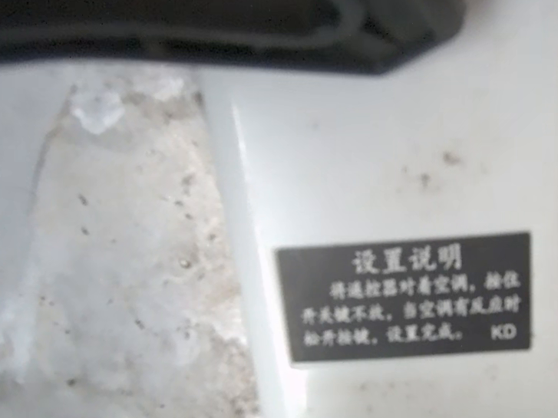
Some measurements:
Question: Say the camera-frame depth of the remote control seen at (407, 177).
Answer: ~7 centimeters

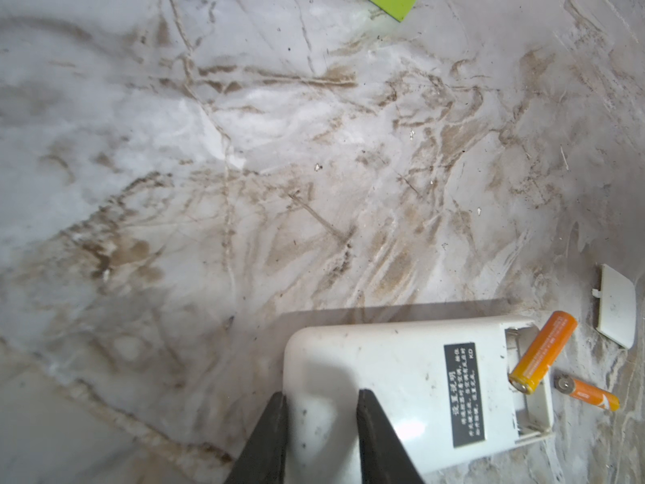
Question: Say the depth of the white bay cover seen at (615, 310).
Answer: ~19 centimeters

